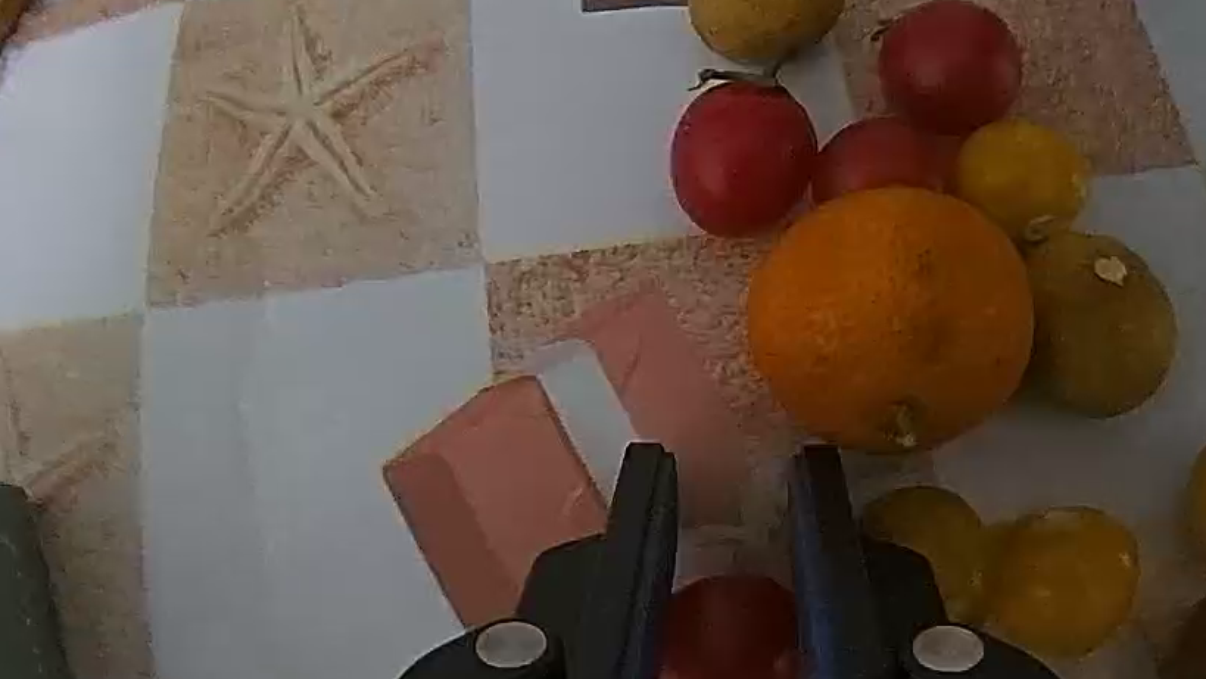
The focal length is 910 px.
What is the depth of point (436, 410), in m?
0.13
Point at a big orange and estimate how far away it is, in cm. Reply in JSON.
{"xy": [891, 320], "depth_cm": 10.5}
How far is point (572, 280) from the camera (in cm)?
14.1
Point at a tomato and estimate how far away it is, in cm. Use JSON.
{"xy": [728, 632], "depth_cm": 10.8}
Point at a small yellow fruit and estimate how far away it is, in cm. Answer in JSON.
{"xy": [1022, 173], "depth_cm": 13.1}
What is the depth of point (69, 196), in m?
0.14
